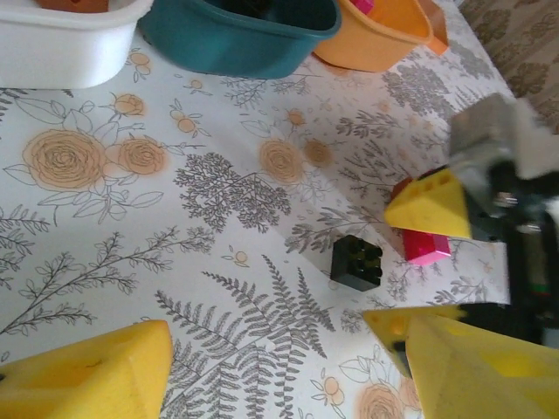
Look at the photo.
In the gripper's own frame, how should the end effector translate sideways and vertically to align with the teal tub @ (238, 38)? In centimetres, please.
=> left 3.3 and up 7.6
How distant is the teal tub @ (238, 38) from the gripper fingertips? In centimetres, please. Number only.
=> 20.9
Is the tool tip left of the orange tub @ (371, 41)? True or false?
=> true
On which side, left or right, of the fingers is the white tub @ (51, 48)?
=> left
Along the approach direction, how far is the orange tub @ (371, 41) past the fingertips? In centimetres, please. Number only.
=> 30.2
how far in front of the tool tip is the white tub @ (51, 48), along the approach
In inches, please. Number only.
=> 4.5
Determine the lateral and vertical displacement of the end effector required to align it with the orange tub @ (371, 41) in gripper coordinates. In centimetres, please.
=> right 8.5 and up 7.6
